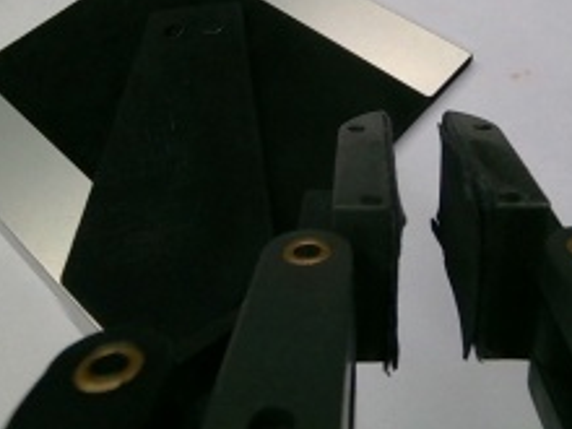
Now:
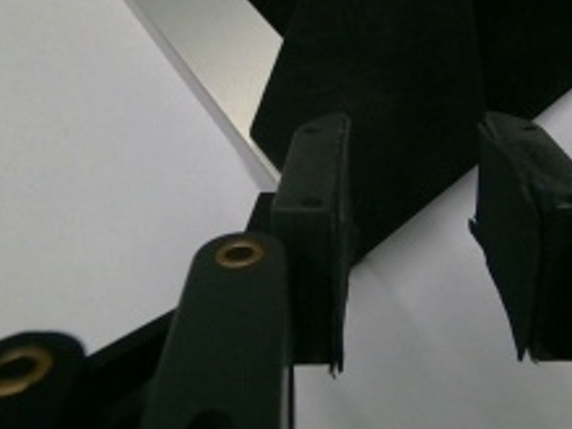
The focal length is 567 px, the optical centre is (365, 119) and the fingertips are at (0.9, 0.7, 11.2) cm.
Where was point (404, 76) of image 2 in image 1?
[200, 203]
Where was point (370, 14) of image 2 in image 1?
[169, 150]
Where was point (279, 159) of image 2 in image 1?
[89, 302]
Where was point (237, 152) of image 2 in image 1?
[57, 298]
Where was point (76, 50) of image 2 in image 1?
out of view
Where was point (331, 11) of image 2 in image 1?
[135, 153]
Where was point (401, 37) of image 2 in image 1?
[197, 167]
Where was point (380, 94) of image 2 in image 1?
[179, 224]
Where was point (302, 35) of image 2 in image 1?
[109, 178]
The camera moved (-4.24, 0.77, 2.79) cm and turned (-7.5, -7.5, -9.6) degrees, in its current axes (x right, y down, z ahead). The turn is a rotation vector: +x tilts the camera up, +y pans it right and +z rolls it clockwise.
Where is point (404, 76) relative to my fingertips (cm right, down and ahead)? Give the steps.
Same point in image 1: (200, 203)
Lens distortion: small
Without the rotation = (200, 203) rotated by (7.5, 7.5, 9.6) degrees = (274, 106)
Disparity in x = 274 - 404 = -130 px
Pixels from centre = 274 - 365 = -91 px
Depth = (focal length · move right - pixels from centre · move ahead) / disparity = (567 · (-4.24) - (-91) · 2.79) / (-130) = (-2404.08 - (-253.89)) / (-130) = -2150.19 / (-130) = 16.5 cm
Right of the camera = (x - centre x) · depth / focal length = (404 - 365) · 16.5 / 567 = 1.1 cm
Down from the camera = (y - centre y) · depth / focal length = (76 - 119) · 16.5 / 567 = -1.3 cm
Offset = (right, down, depth) - fingertips = (1.1, -1.3, 16.5) - (0.9, 0.7, 11.2) = (0.2, -2.0, 5.3) cm
Would the fingertips close on that exact spot? no
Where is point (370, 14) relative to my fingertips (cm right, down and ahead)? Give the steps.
Same point in image 1: (169, 150)
Lens distortion: small
Without the rotation = (169, 150) rotated by (7.5, 7.5, 9.6) degrees = (252, 50)
Disparity in x = 252 - 370 = -118 px
Pixels from centre = 252 - 365 = -113 px
Depth = (focal length · move right - pixels from centre · move ahead) / disparity = (567 · (-4.24) - (-113) · 2.79) / (-118) = (-2404.08 - (-315.27)) / (-118) = -2088.81 / (-118) = 17.7 cm
Right of the camera = (x - centre x) · depth / focal length = (370 - 365) · 17.7 / 567 = 0.2 cm
Down from the camera = (y - centre y) · depth / focal length = (14 - 119) · 17.7 / 567 = -3.3 cm
Offset = (right, down, depth) - fingertips = (0.2, -3.3, 17.7) - (0.9, 0.7, 11.2) = (-0.7, -4.0, 6.5) cm
Would the fingertips close on that exact spot? no
